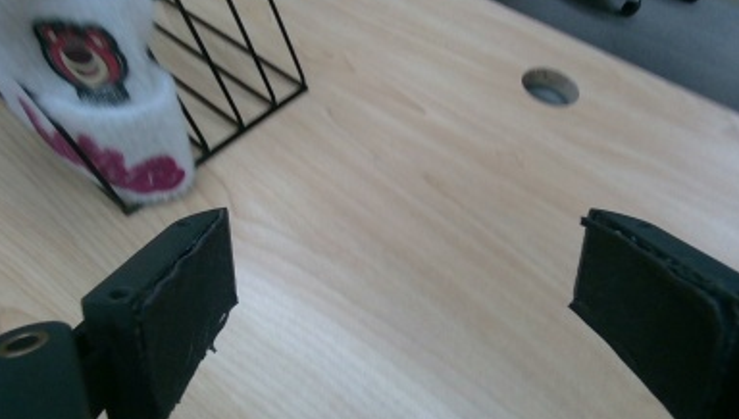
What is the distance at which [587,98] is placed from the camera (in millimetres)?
348

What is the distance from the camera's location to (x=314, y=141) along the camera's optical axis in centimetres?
29.8

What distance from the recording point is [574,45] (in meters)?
0.39

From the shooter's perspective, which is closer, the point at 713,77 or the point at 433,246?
the point at 433,246

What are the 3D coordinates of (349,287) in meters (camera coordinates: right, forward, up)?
(-0.011, 0.239, -0.044)

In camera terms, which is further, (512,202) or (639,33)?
(639,33)

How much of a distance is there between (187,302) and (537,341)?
0.681ft

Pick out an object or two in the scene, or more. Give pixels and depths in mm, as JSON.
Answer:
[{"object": "hat", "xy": [81, 58], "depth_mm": 190}]

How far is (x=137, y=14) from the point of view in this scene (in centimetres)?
19.1

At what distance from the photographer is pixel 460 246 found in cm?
25.9

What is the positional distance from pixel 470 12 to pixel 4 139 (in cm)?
39.7

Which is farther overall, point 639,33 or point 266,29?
point 639,33

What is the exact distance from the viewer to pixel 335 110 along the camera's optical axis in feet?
1.04

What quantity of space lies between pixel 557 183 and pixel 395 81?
0.486ft

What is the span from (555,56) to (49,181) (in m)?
0.41

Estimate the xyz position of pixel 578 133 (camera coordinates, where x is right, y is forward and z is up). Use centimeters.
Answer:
(16.3, 32.4, 5.9)

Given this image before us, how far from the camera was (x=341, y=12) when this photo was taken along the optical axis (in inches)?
15.35

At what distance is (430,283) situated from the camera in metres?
0.24
